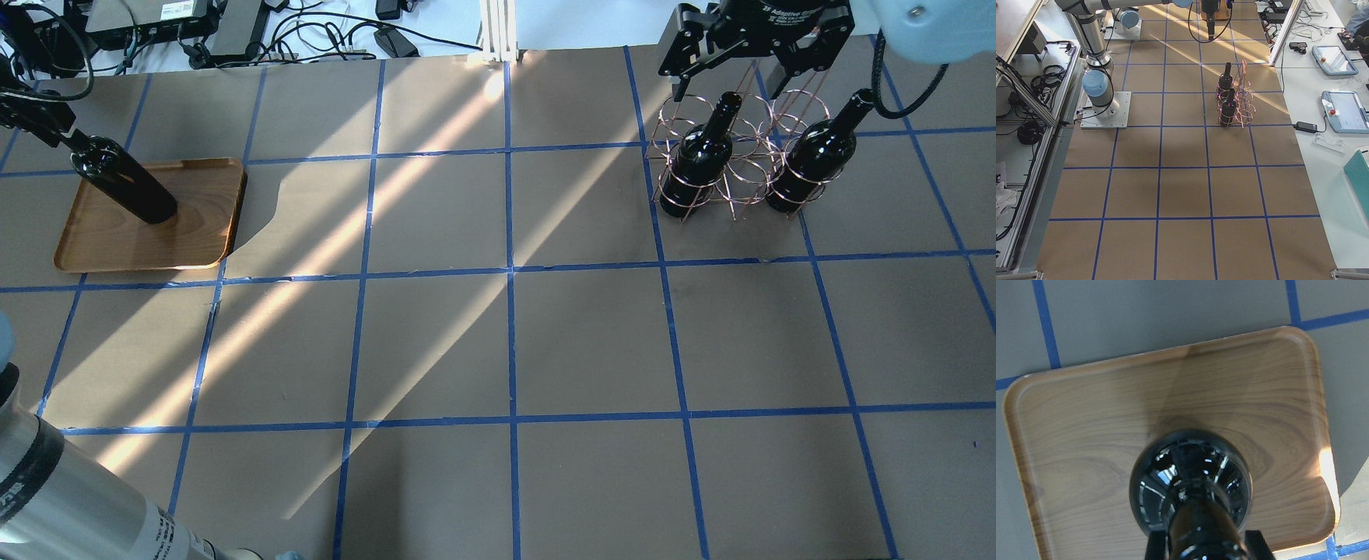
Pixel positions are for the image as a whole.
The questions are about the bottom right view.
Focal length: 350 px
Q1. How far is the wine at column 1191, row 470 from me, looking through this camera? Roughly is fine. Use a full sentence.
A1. The wine at column 1191, row 470 sits 0.19m from the camera.

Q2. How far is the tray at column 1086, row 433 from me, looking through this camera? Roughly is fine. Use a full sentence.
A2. The tray at column 1086, row 433 sits 0.35m from the camera.

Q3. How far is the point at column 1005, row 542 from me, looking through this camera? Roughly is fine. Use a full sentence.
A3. The point at column 1005, row 542 sits 0.36m from the camera.

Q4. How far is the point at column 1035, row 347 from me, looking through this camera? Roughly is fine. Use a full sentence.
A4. The point at column 1035, row 347 sits 0.34m from the camera.

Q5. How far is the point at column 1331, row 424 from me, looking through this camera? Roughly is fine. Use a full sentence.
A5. The point at column 1331, row 424 sits 0.37m from the camera.

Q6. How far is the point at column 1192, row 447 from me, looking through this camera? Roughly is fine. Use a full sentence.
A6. The point at column 1192, row 447 sits 0.21m from the camera.

